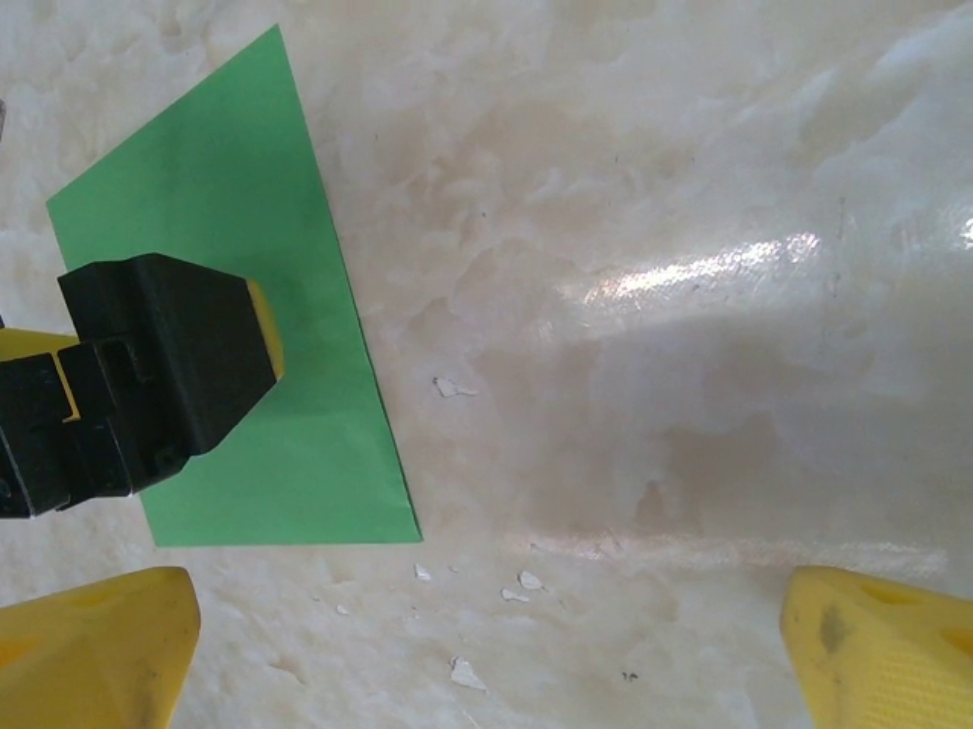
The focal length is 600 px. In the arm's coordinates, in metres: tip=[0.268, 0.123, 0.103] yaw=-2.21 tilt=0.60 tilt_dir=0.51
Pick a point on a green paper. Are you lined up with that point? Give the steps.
Green paper: at (218, 189)
Where the gripper would land if lowered straight down: (661, 432)
Gap right in the picture ≈ -0.185 m
Gap up in the picture ≈ 0.076 m
Picture right, in the arm's axes = (cos(yaw), sin(yaw)) = (cos(-2.21), sin(-2.21)) = (-0.597, -0.803)
Picture up, in the arm's axes = (-sin(yaw), cos(yaw)) = (0.803, -0.597)
Move = gap right × picture right + gap up × picture up = -0.185 × (-0.597, -0.803) + 0.076 × (0.803, -0.597) = (0.171, 0.103) m
New position = tip + move = (0.268, 0.123) + (0.171, 0.103) = (0.439, 0.226) m
Length of the move = √(0.171² + 0.103²) = 0.200 m
Lined up (within 0.02 m)? 0.200 ≥ 0.02, so no
